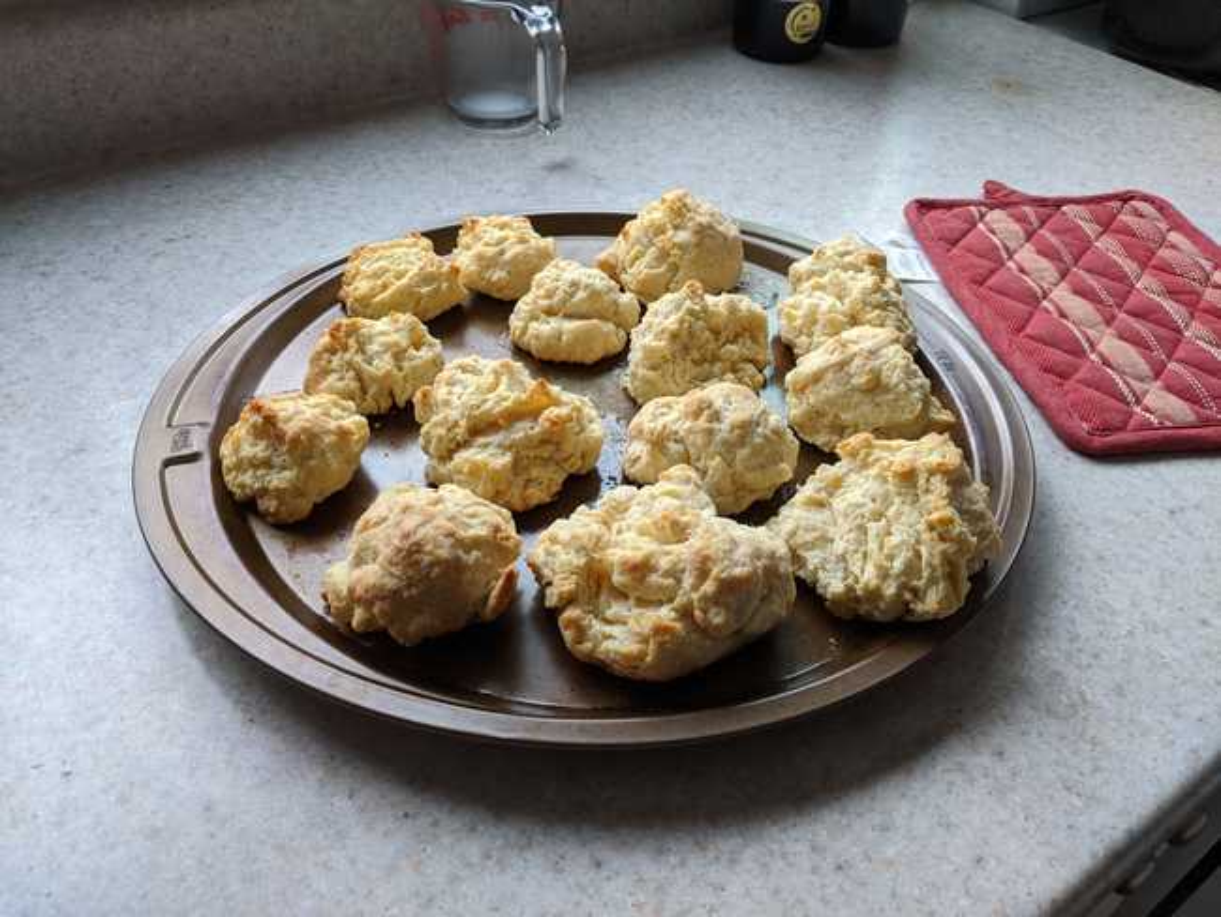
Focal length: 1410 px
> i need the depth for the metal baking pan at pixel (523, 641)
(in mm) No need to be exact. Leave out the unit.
526
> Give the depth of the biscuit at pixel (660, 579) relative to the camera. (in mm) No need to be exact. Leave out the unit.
509
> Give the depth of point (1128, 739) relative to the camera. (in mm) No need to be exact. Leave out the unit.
522
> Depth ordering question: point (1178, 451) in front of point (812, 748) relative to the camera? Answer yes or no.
No.
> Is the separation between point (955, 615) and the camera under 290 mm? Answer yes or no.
No.
